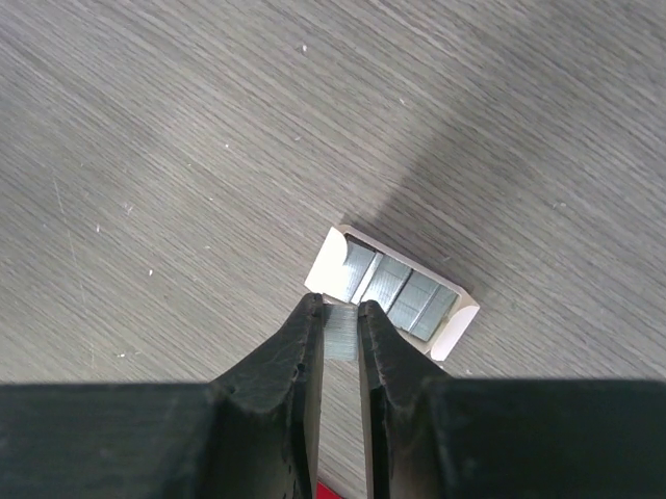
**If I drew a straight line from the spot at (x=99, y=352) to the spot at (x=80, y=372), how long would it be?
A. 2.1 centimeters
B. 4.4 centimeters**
A.

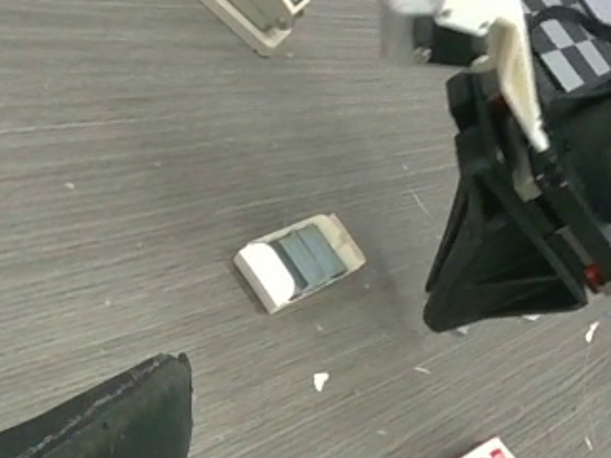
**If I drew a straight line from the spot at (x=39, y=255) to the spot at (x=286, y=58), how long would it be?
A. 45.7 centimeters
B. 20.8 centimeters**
B.

